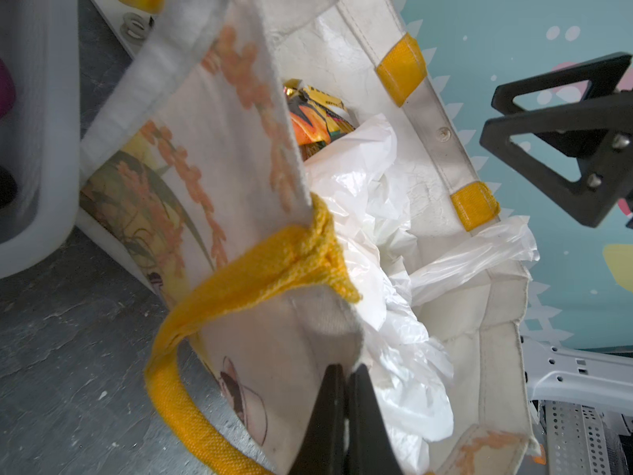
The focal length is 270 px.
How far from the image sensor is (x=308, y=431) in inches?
2.64

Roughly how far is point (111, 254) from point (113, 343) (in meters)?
0.067

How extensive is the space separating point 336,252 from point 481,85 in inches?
23.41

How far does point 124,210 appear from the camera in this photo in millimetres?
171

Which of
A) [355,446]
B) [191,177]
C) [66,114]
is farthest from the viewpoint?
[66,114]

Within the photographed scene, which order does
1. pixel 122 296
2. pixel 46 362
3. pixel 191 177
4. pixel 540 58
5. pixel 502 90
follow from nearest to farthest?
1. pixel 191 177
2. pixel 502 90
3. pixel 46 362
4. pixel 122 296
5. pixel 540 58

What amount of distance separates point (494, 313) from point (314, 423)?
0.853 ft

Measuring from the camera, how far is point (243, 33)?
0.069 metres

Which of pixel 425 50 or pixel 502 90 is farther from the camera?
pixel 425 50

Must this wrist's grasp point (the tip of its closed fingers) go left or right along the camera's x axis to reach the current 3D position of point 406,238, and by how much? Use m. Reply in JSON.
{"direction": "right", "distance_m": 0.082}

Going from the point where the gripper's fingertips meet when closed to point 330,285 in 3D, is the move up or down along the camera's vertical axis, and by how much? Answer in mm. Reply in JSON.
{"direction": "up", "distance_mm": 35}

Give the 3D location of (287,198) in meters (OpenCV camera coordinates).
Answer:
(-0.008, -0.011, 0.080)

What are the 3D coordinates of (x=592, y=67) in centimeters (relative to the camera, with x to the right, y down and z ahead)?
(19.0, -10.9, 15.8)

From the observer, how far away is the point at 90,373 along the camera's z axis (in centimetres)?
22.5

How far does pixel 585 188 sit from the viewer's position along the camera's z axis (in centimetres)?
13.1

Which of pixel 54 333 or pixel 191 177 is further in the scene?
pixel 54 333

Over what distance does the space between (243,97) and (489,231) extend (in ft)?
0.799

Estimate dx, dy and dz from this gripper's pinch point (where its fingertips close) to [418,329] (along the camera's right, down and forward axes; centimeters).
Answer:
(6.7, 1.6, 9.7)

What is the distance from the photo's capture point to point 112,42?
0.984 feet

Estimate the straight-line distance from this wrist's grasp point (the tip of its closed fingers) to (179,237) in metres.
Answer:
0.101

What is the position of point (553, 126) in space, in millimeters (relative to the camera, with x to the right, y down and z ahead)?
(130, -57, 130)

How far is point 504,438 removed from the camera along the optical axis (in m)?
0.205

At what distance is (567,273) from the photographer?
49.6 cm

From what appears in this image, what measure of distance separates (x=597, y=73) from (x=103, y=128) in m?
0.295

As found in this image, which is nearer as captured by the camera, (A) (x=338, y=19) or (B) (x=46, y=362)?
(A) (x=338, y=19)

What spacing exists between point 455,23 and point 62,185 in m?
0.635

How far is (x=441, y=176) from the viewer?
0.243 metres
